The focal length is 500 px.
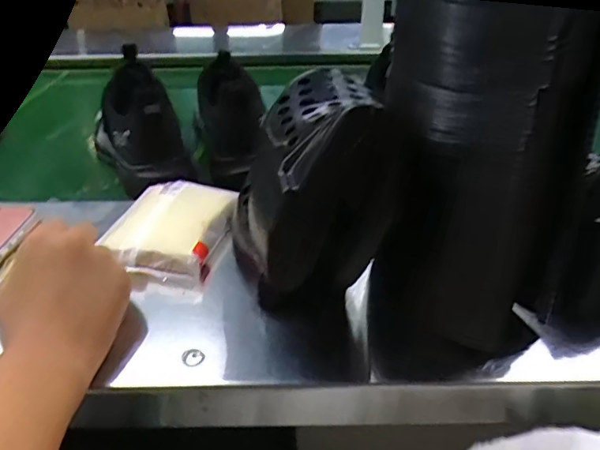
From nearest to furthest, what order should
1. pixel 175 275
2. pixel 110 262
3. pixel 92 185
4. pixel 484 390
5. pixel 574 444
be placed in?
pixel 574 444
pixel 484 390
pixel 110 262
pixel 175 275
pixel 92 185

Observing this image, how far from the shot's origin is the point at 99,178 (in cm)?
60.3

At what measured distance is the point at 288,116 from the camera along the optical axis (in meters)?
0.325

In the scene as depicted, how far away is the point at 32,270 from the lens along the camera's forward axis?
30.8cm

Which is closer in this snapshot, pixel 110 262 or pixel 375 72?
pixel 110 262

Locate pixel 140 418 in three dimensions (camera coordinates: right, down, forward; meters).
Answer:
(-0.101, 0.123, 0.315)

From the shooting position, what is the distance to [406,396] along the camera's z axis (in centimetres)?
30.7

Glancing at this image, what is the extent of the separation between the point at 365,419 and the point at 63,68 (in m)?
0.907

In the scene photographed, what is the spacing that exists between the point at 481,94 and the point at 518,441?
0.196 metres

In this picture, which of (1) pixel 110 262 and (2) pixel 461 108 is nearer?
(2) pixel 461 108

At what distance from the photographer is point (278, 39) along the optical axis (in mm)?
957

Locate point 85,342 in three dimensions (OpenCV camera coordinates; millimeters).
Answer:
(-130, 71, 301)

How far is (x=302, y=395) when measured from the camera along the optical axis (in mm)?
308

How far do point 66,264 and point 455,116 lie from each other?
0.257 metres

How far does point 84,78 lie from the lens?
0.951 m

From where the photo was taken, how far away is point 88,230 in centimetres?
34.7

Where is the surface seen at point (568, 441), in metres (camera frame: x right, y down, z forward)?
(0.145, 0.117, 0.267)

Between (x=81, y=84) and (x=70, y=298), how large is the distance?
2.545 feet

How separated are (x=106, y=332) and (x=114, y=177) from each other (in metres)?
0.324

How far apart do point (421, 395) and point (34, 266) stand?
0.254 meters

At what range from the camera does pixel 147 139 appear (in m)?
0.526

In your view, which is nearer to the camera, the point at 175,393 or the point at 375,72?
the point at 175,393

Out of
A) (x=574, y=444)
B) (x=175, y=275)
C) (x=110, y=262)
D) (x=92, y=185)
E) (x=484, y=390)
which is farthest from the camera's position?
(x=92, y=185)
